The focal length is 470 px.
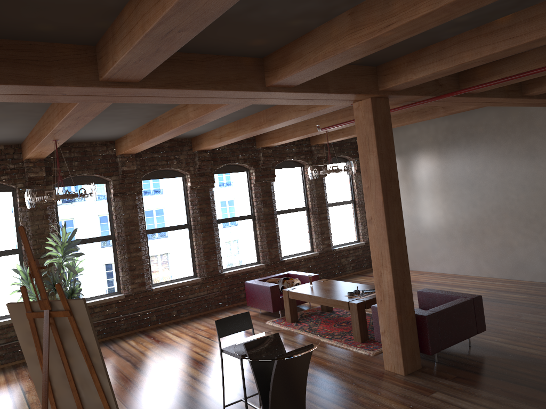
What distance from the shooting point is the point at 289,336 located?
405 centimetres

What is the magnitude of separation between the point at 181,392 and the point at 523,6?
5156mm

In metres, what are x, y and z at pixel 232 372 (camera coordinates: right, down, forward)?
(-0.50, 2.36, 5.86)

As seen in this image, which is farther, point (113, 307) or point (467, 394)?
point (113, 307)

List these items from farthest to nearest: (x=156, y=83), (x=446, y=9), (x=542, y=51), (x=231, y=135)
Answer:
(x=231, y=135) → (x=542, y=51) → (x=156, y=83) → (x=446, y=9)

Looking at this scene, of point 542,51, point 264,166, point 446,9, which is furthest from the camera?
point 264,166

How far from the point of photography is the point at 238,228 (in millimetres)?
9812

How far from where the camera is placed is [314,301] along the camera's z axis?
23.3 feet

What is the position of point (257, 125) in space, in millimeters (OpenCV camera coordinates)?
(-239, -870, 7166)

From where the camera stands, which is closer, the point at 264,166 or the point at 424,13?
the point at 424,13

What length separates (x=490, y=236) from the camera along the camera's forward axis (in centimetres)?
921

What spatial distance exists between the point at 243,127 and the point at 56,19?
15.3ft

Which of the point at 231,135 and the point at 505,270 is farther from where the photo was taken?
the point at 505,270

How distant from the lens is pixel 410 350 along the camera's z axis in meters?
5.24

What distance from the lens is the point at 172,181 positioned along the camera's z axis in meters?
9.12

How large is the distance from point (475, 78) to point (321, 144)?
5.18m

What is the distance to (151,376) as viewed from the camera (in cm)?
604

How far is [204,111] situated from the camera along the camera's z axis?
17.5 ft

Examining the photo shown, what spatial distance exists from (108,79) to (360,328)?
15.1ft

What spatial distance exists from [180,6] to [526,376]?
15.9 feet

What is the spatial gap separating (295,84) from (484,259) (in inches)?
270

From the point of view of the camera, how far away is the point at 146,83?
145 inches

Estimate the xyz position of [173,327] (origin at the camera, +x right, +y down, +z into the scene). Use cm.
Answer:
(-176, 256, 834)
